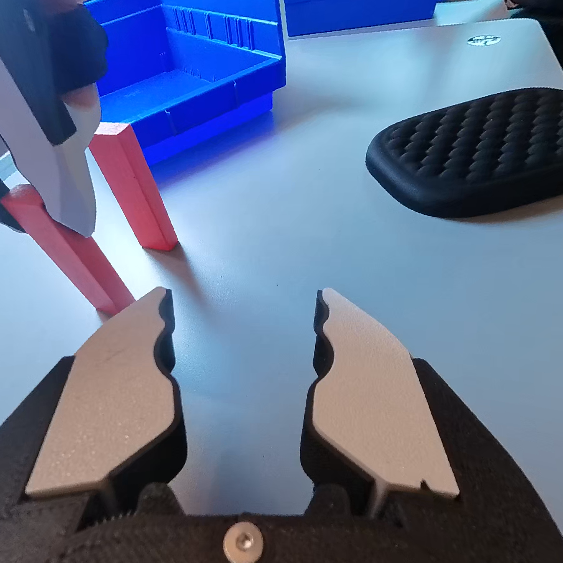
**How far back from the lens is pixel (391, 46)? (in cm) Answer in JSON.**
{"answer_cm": 51.2}

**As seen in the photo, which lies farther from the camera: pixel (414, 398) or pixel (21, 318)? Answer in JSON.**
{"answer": "pixel (21, 318)"}

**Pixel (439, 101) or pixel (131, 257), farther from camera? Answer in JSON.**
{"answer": "pixel (439, 101)"}

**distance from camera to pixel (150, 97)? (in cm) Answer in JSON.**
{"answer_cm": 48.7}

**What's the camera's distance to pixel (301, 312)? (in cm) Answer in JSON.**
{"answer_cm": 21.0}

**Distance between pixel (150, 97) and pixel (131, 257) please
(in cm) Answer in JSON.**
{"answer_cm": 33.7}

